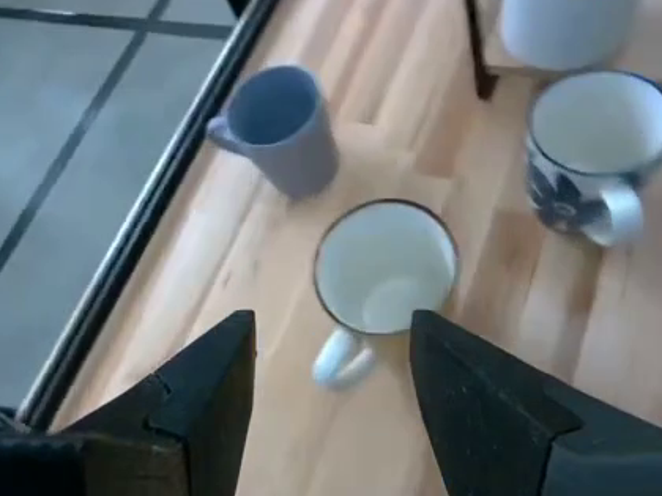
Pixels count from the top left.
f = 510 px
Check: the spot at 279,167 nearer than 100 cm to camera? Yes.
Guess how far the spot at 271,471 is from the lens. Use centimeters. 40.4 cm.
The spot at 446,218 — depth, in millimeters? 459 mm.
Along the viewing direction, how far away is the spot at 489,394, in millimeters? 75 mm.
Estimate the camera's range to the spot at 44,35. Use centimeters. 230.1 cm.
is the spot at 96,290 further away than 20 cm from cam Yes.
